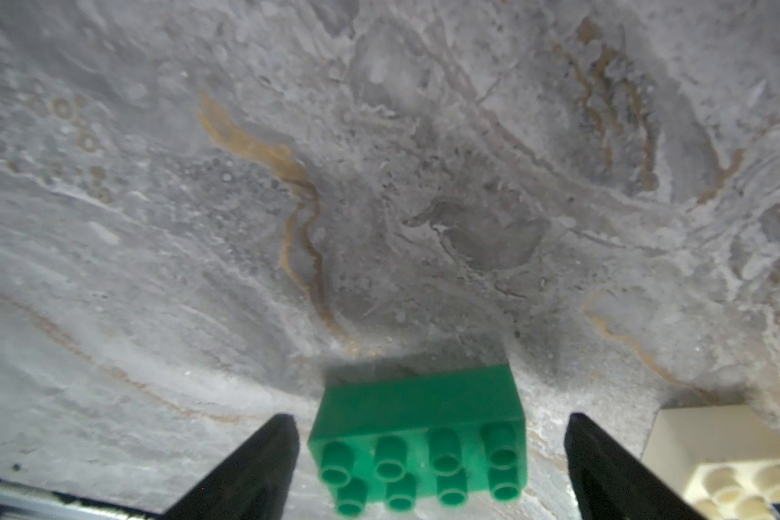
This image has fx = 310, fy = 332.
In this image, the depth of the long green studded plastic brick is roughly 4 in.
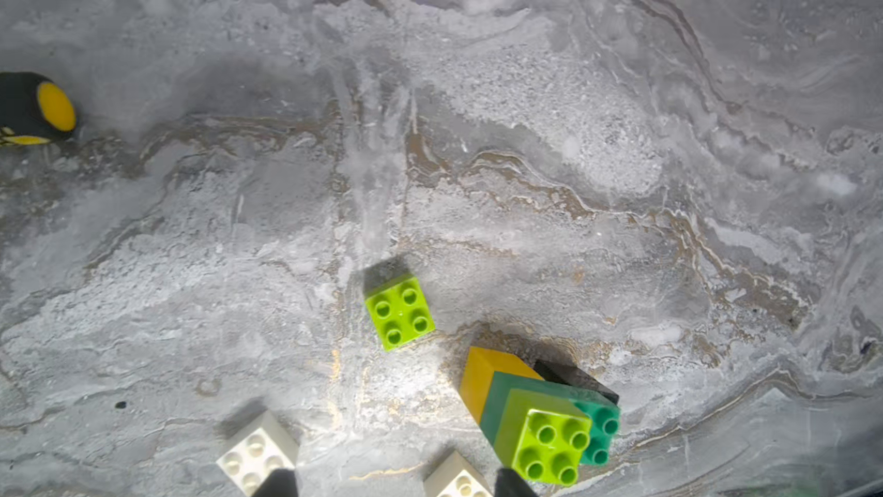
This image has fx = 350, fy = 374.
In this image, the depth of the lime square is roughly 8 in.
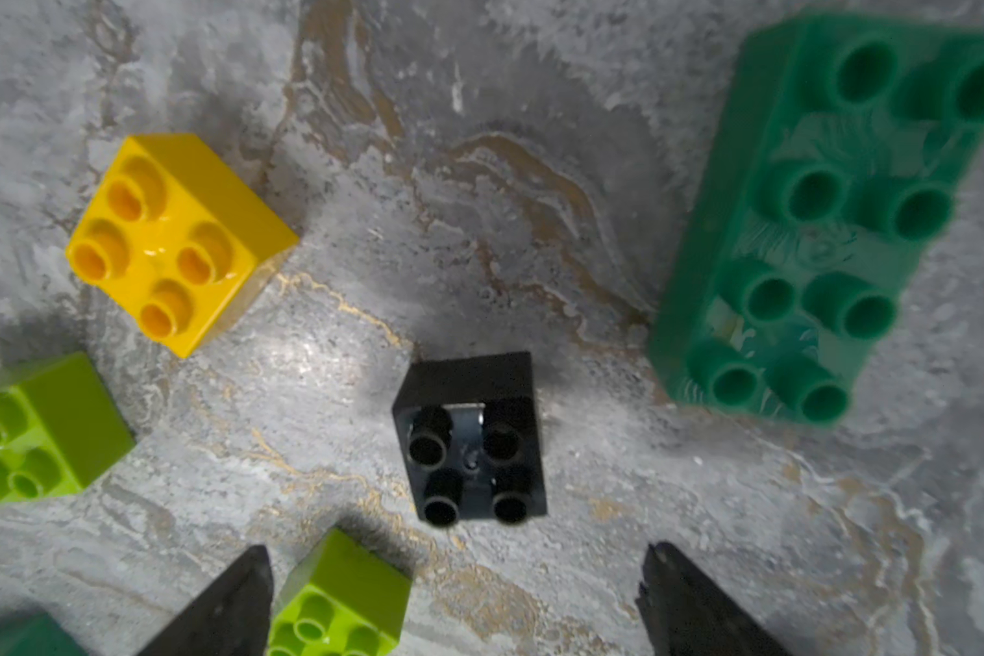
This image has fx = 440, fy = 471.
In this image, the depth of the lime brick located at (338,608) is roughly 5 in.
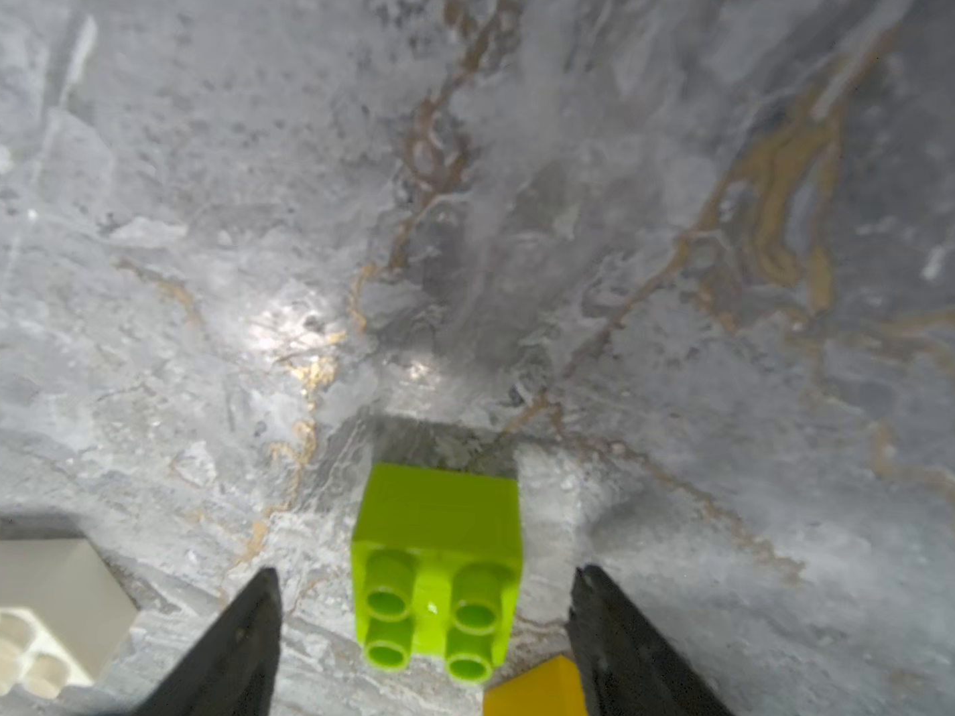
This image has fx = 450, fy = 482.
In this image, the depth of the loose lime green square brick is roughly 3 in.
